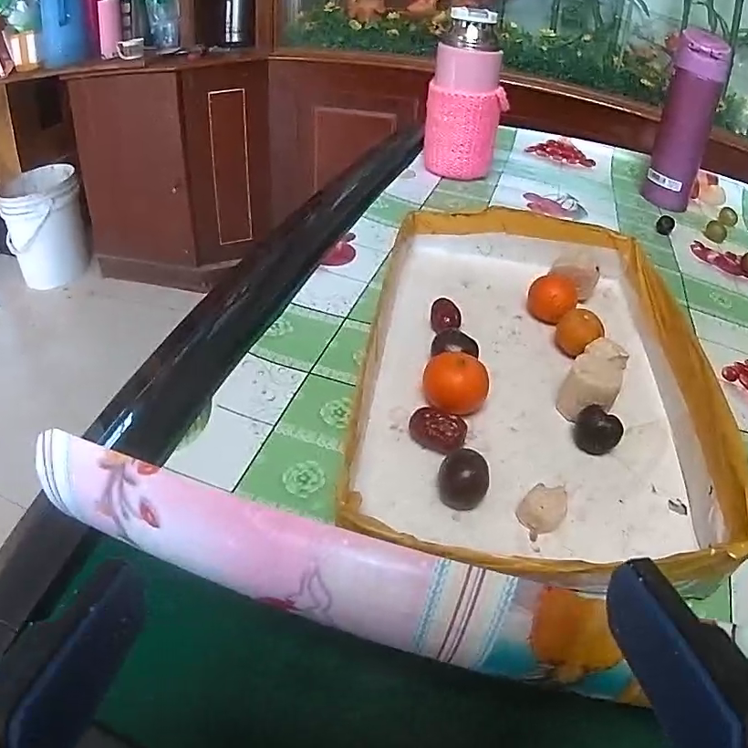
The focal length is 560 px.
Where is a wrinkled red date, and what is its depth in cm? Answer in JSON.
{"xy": [435, 428], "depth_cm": 27.6}
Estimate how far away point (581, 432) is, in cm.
28.5
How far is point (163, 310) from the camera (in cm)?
162.6
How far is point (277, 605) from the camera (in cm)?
16.7
